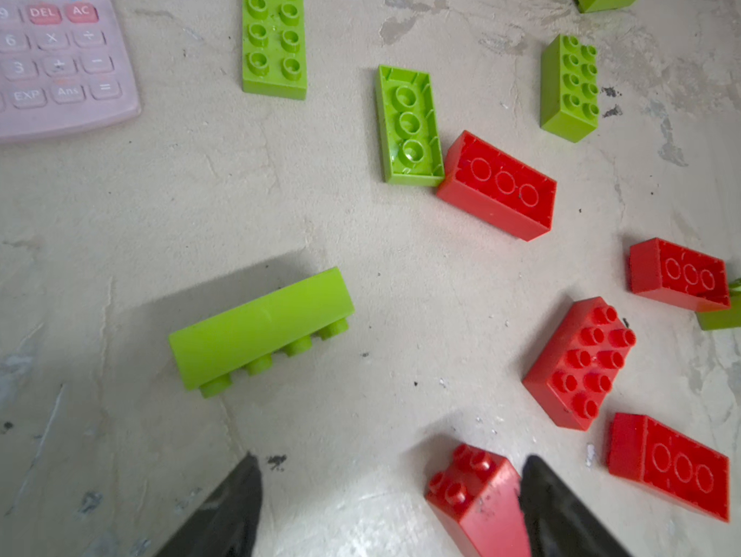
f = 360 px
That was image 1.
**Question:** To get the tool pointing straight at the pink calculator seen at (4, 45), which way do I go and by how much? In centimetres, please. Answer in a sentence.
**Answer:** 15.1 cm left and 9.6 cm up should do it.

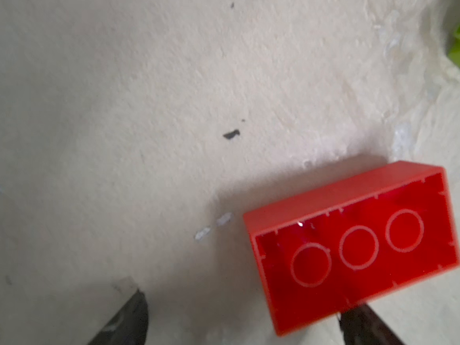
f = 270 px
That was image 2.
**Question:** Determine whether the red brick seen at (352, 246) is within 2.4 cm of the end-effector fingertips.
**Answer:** nope

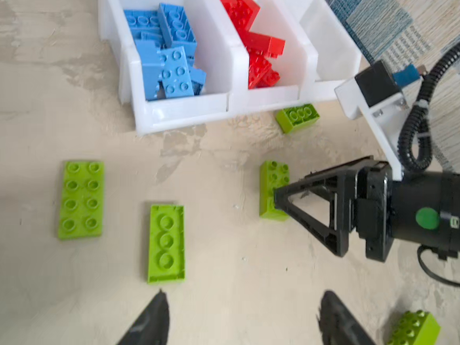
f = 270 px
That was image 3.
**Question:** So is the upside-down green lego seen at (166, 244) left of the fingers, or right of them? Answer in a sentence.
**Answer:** Pretty sure it's left.

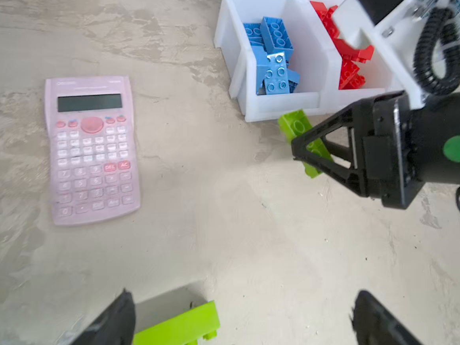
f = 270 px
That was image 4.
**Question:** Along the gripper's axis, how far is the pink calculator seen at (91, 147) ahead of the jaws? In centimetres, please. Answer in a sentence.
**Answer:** I'd say 18.1 cm.

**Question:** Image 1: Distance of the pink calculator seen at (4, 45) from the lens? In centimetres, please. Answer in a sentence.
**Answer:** Its depth is about 14.4 cm.

